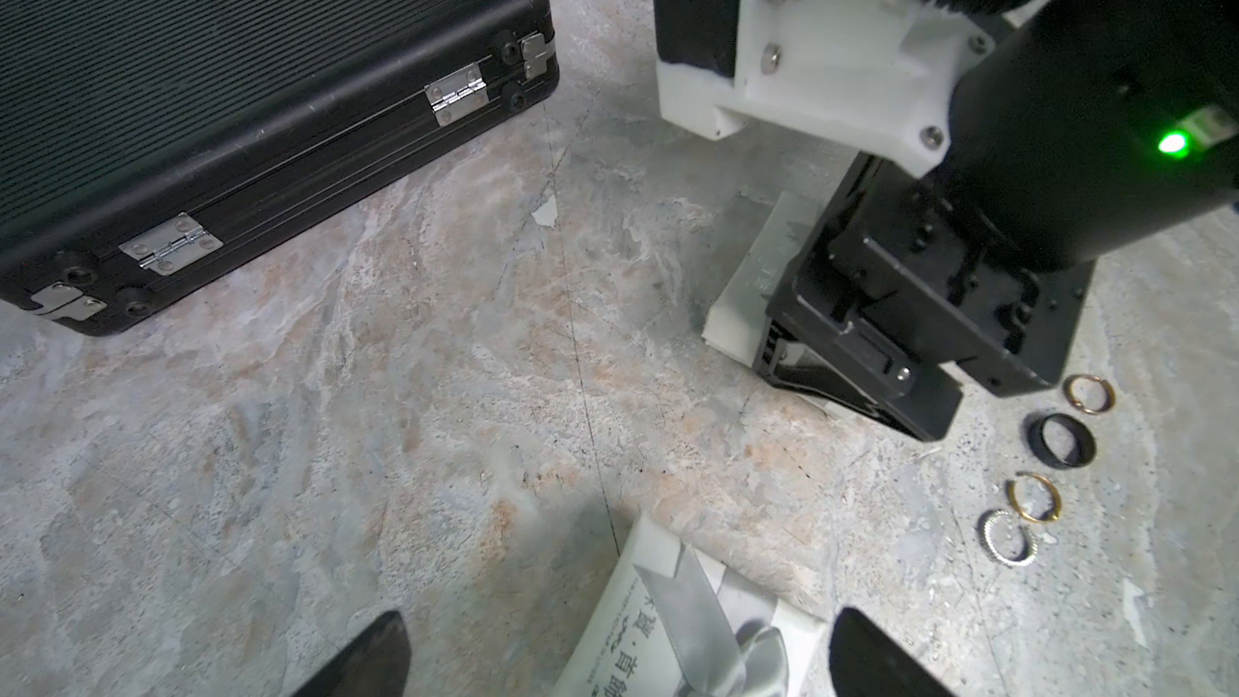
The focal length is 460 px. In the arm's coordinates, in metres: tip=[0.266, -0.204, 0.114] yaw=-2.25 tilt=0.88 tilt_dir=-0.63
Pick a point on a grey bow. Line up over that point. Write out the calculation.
Grey bow: at (711, 652)
Spot straight below the gripper: (631, 604)
Gap right in the image ≈ 0.025 m
Gap up in the image ≈ -0.013 m
Image right, in the arm's axes = (cos(yaw), sin(yaw)) = (cos(-2.25), sin(-2.25)) = (-0.628, -0.778)
Image up, in the arm's axes = (-sin(yaw), cos(yaw)) = (0.778, -0.628)
Move = gap right × image right + gap up × image up = 0.025 × (-0.628, -0.778) + (-0.013) × (0.778, -0.628) = (-0.026, -0.011) m
Target = tip + move = (0.266, -0.204) + (-0.026, -0.011) = (0.240, -0.215) m
Distance to move = √((-0.026)² + (-0.011)²) = 0.028 m
Lined up before the move (within 0.02 m)? 0.028 ≥ 0.02, so no
